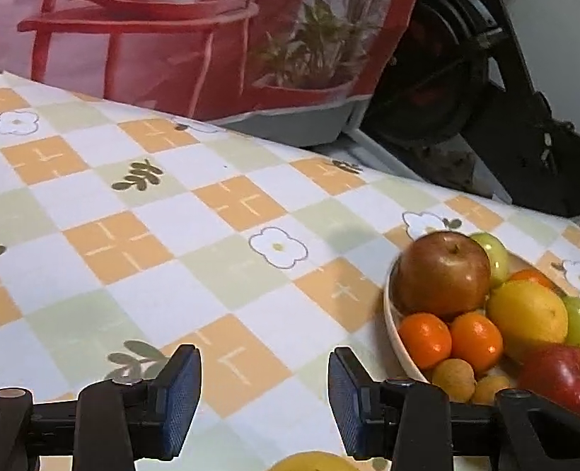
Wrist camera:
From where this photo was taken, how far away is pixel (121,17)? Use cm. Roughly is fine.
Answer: 75
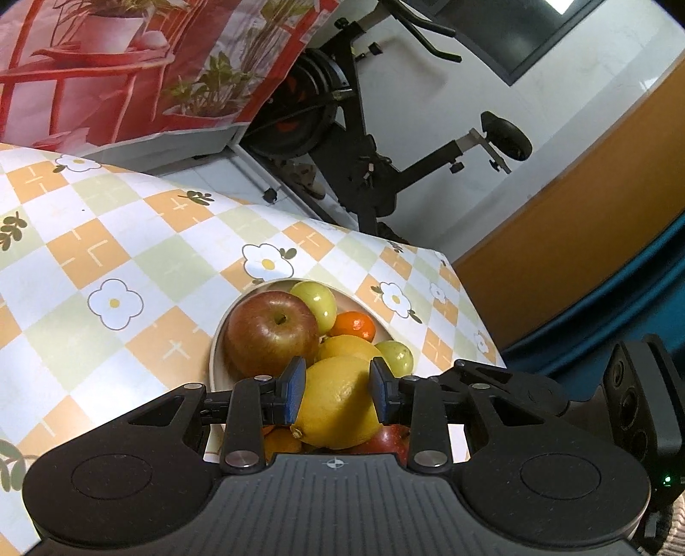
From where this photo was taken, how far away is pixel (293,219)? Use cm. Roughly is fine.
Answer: 39
